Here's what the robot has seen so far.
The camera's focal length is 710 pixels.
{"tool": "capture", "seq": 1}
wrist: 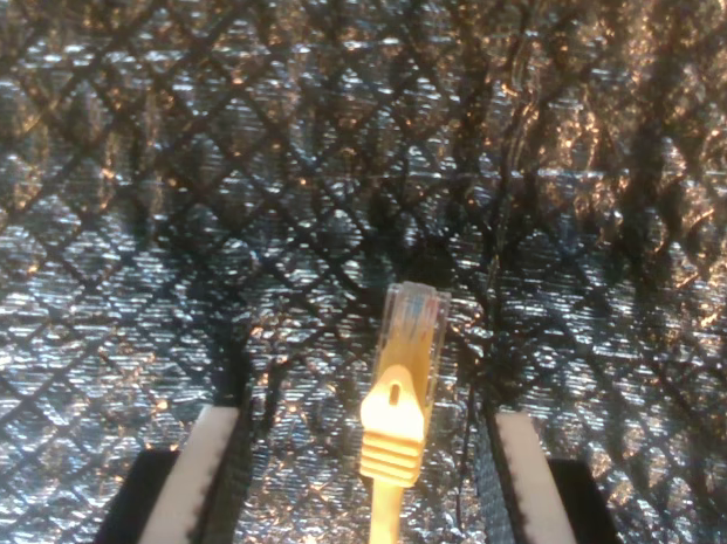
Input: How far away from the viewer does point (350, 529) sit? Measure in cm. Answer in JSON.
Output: {"estimate_cm": 15.3}
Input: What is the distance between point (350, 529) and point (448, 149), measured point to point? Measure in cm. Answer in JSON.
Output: {"estimate_cm": 8.3}
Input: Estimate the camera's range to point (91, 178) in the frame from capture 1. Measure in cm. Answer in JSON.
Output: {"estimate_cm": 12.5}
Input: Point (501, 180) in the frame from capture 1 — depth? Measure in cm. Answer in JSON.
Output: {"estimate_cm": 12.7}
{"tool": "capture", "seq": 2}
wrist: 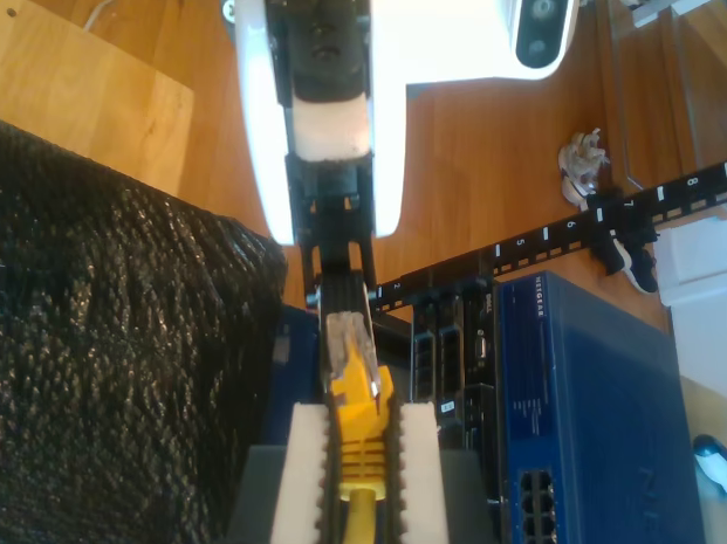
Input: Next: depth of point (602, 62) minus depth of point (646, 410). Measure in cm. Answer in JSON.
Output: {"estimate_cm": 282.4}
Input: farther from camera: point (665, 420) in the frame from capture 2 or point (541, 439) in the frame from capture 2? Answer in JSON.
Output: {"estimate": "point (665, 420) in the frame from capture 2"}
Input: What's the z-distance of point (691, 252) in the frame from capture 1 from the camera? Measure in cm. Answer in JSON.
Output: {"estimate_cm": 13.3}
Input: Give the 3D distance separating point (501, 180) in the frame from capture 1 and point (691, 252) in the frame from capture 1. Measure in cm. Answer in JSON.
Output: {"estimate_cm": 3.9}
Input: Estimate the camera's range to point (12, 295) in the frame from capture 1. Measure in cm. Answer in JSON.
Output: {"estimate_cm": 13.2}
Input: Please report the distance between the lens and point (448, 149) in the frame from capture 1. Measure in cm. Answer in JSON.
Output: {"estimate_cm": 12.5}
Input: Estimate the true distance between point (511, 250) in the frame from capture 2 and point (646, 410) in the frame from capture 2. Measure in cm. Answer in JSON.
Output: {"estimate_cm": 16.8}
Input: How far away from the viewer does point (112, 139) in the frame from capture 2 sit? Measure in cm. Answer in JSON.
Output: {"estimate_cm": 65.7}
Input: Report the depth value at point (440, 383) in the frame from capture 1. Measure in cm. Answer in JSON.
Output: {"estimate_cm": 14.3}
